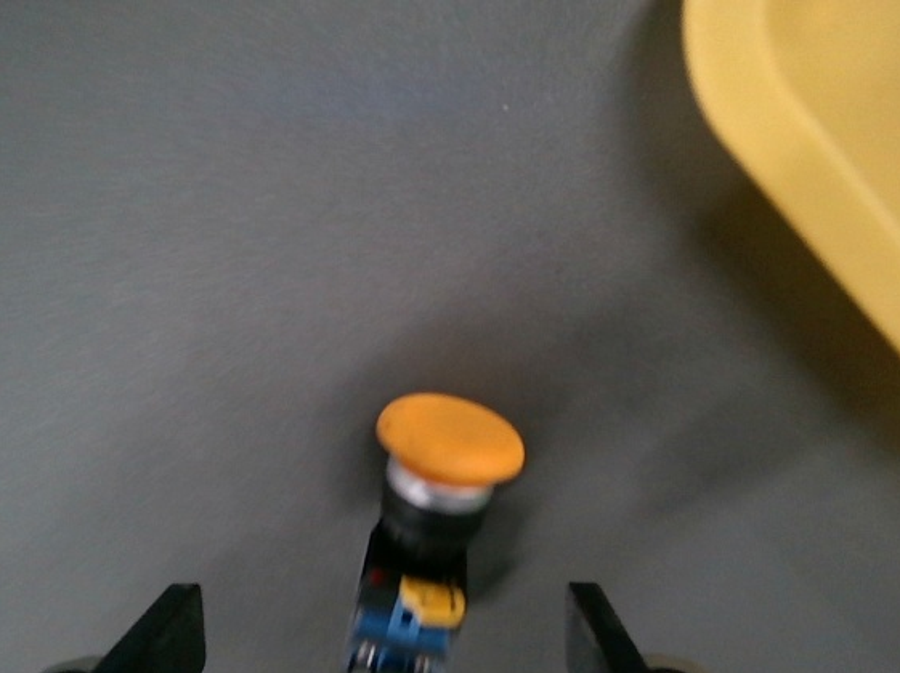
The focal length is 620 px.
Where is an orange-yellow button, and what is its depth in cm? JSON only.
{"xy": [453, 441], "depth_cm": 15.8}
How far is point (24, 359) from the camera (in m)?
0.184
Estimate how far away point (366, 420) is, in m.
0.187
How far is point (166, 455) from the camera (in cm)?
19.3
